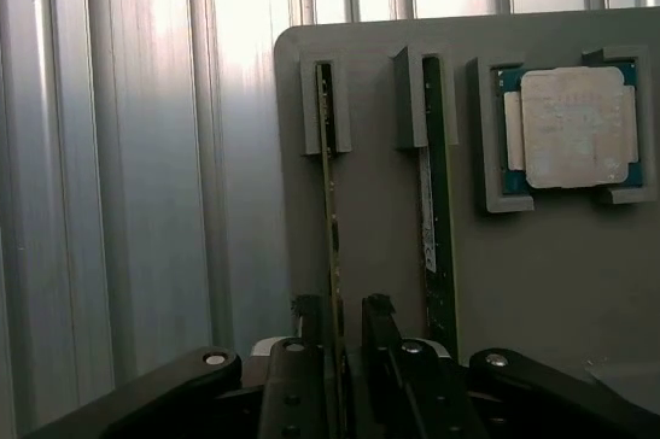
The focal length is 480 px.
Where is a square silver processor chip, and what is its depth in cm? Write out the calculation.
Location: (579, 120)
Edges: (507, 130), (634, 125)
Span in the image = √((634 - 507)² + (130 - 125)²) = 127 px
Physical span ≈ 4.8 cm
Depth = focal length × physical span / span in the image = 480 × 4.8 / 127 = 18.1 cm
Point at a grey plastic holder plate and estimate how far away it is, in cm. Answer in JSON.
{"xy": [571, 282], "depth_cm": 18.4}
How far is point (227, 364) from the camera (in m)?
0.095
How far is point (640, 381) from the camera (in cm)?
18.0
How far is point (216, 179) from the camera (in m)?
0.188
